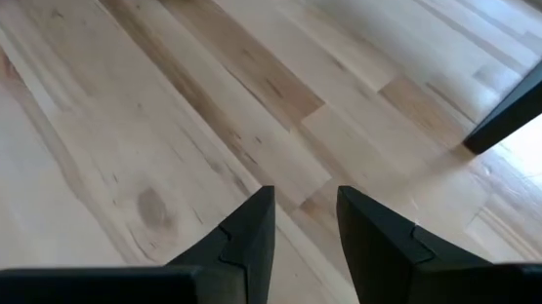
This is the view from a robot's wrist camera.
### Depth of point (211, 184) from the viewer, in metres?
Approximately 0.22 m.

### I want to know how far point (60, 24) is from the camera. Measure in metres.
About 0.28 m.

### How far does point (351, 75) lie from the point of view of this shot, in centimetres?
Somewhere near 28 cm.

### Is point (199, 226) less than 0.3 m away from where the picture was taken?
yes

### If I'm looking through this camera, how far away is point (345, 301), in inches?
About 7 in from the camera.

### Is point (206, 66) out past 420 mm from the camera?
no

